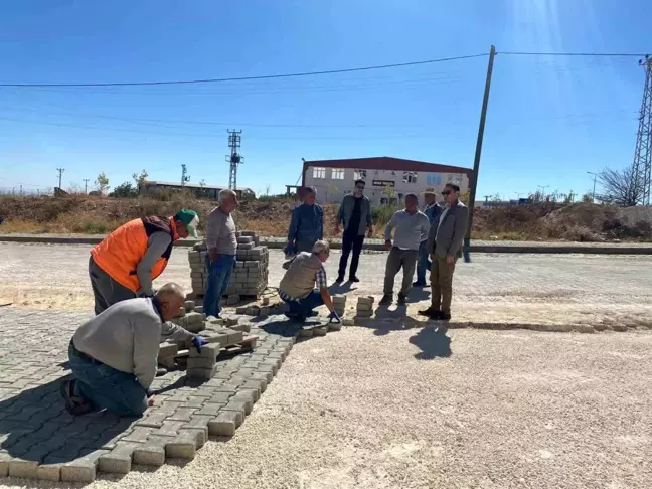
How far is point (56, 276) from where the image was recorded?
35.2 ft

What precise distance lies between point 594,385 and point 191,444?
3.66m

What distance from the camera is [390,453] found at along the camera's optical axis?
3.37m

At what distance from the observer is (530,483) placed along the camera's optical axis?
304 cm

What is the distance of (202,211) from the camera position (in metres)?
28.1

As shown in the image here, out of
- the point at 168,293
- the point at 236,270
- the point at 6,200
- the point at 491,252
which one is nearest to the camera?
the point at 168,293

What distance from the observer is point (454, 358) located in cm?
546

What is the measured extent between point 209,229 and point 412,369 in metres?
2.95

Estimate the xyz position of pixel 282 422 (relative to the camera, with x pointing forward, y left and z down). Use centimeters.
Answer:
(380, 33, 133)

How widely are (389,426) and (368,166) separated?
43452mm

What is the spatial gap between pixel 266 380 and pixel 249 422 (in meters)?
0.69

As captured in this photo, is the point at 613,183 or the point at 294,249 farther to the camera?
the point at 613,183

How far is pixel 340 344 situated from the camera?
19.4 feet

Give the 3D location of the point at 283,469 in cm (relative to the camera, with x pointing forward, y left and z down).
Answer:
(314, 26, 139)

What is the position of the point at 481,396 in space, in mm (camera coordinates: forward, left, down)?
(4383, -1343, 1317)

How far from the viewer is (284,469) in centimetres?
314

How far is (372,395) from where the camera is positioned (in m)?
4.35

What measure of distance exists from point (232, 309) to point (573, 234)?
19026 millimetres

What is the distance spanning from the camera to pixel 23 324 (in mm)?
6285

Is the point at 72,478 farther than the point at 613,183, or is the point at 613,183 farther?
the point at 613,183

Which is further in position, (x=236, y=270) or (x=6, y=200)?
(x=6, y=200)

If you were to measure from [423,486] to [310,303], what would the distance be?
3749mm

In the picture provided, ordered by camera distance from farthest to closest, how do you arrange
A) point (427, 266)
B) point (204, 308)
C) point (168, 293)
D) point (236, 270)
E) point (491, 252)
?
point (491, 252)
point (427, 266)
point (236, 270)
point (204, 308)
point (168, 293)
